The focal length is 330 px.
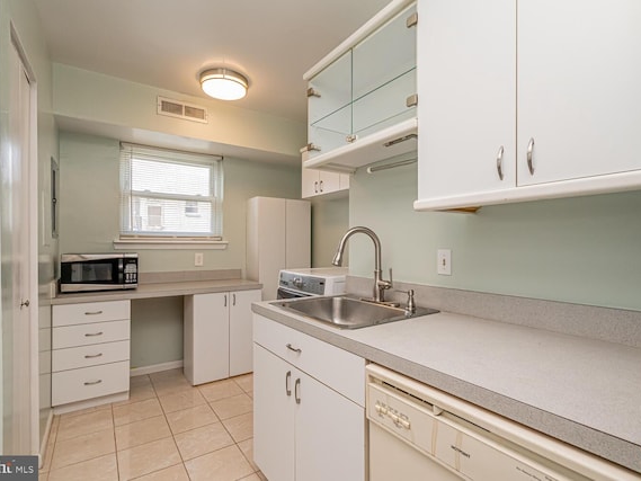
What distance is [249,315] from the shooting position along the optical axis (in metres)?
3.08

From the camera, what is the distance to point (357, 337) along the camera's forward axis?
3.72ft

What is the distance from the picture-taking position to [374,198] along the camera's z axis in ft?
6.57

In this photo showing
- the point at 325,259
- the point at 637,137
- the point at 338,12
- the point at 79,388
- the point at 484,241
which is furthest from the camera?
the point at 325,259

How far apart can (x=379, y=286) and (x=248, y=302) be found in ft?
5.52

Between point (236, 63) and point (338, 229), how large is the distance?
1.77 meters

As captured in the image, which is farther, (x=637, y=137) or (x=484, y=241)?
(x=484, y=241)

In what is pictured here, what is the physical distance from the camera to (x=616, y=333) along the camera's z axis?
41.4 inches

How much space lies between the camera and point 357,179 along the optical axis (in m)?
2.12

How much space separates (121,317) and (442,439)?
2534 mm

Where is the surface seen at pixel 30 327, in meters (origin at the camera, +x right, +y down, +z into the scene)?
(-1.57, 0.47, 1.81)

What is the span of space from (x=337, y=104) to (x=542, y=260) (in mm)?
1301

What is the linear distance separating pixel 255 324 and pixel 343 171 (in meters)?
1.06

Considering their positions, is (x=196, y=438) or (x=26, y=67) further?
(x=196, y=438)

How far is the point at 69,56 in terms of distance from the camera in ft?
7.60

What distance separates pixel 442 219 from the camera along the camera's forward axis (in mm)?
1603

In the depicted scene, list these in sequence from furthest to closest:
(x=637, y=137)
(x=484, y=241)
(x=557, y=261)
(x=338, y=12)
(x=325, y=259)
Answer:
(x=325, y=259) > (x=338, y=12) > (x=484, y=241) > (x=557, y=261) > (x=637, y=137)

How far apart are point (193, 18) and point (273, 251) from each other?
2.07m

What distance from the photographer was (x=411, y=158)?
1731 mm

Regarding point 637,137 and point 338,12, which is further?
point 338,12

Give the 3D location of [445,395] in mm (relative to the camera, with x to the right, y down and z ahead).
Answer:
(316, 393, 838)

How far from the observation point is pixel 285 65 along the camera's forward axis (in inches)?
95.4

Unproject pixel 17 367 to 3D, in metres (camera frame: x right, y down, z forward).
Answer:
(-1.35, 0.57, 1.49)
